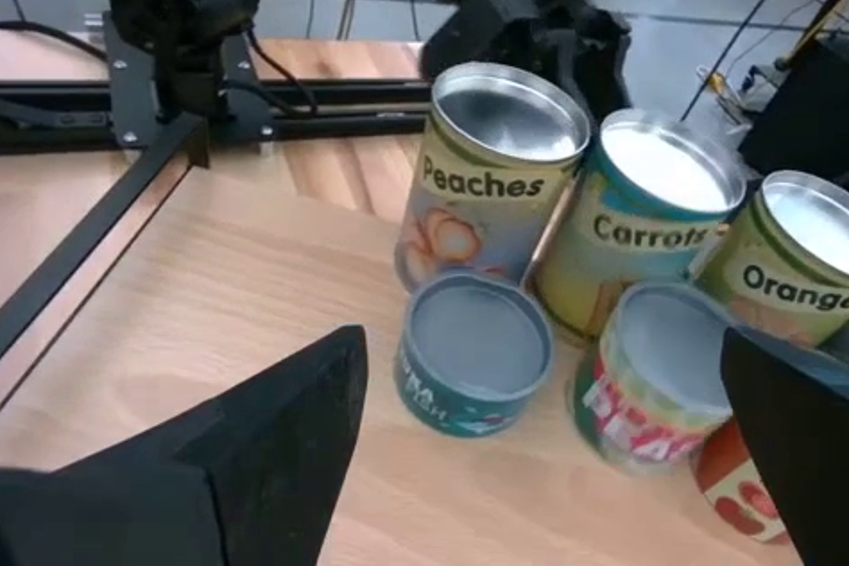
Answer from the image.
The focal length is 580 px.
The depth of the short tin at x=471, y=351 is 234 millimetres.
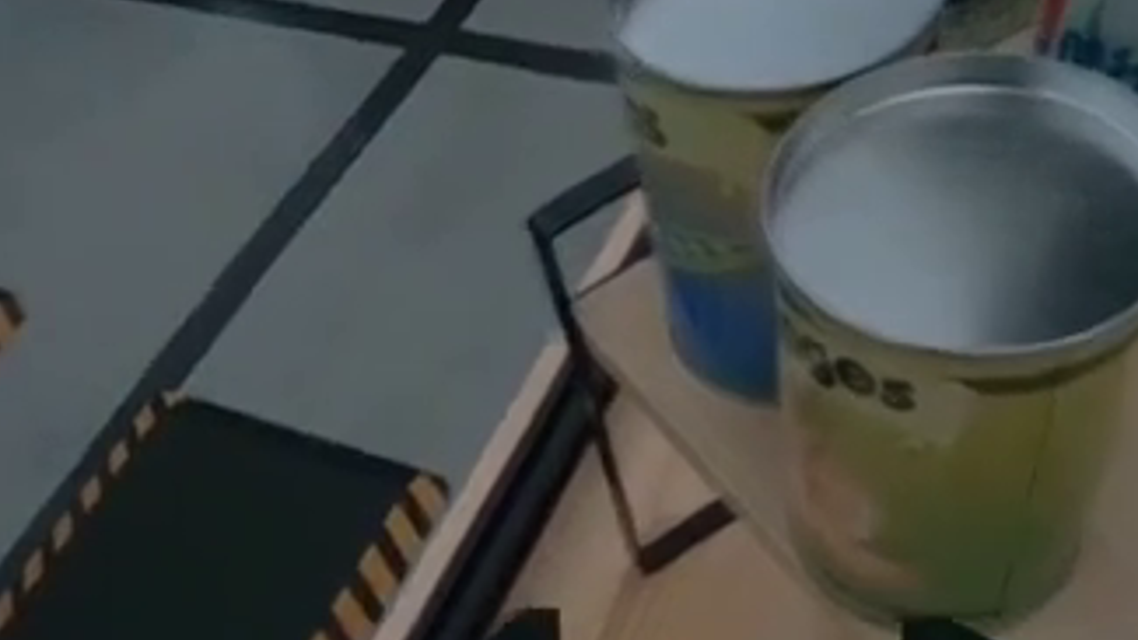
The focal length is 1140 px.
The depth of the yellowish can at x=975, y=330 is 166 millimetres.
